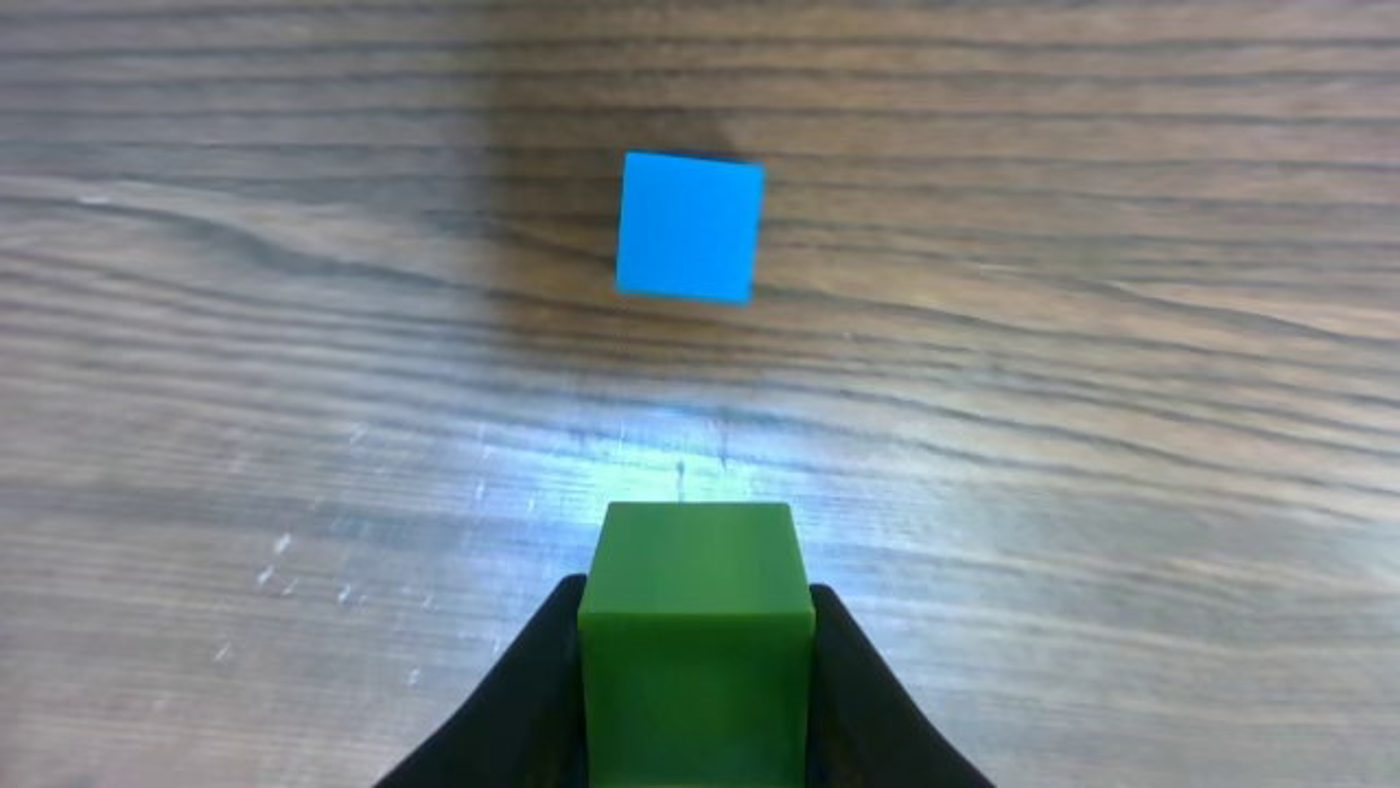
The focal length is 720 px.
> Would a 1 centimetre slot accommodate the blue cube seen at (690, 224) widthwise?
no
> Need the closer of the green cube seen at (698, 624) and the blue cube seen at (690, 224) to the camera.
green cube
